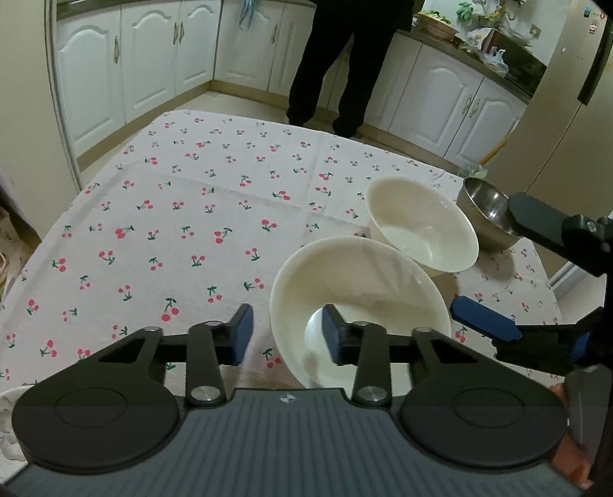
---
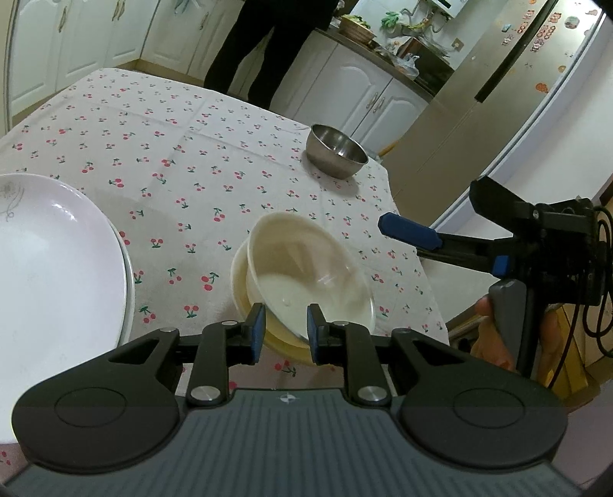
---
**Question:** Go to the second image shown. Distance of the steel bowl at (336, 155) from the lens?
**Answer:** 34.5 cm

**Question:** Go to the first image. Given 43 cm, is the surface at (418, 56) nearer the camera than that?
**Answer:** no

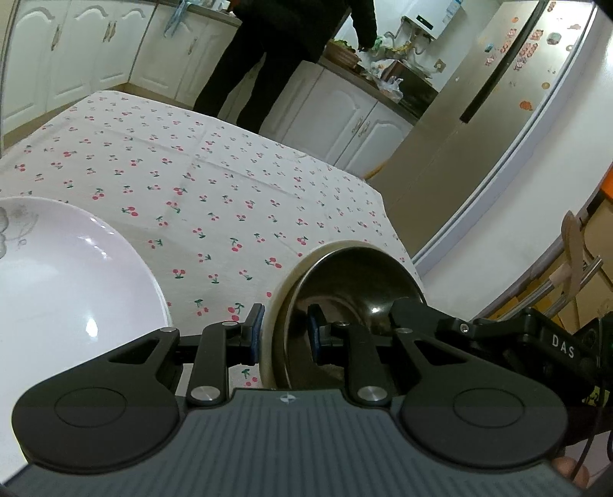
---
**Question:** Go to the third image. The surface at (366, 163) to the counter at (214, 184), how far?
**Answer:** 151.1 cm

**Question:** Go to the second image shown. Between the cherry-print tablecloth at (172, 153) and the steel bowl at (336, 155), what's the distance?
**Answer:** 19.6 cm

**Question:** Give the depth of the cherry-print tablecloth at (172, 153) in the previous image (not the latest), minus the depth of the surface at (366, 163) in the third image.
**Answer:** -139.6 cm

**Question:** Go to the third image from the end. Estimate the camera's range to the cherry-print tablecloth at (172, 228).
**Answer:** 19.5 cm

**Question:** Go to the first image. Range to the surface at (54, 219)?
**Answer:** 61.3 cm

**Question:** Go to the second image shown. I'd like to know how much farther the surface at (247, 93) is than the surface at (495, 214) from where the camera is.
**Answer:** 128.3 cm

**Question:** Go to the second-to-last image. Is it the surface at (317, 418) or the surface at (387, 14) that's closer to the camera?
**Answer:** the surface at (317, 418)

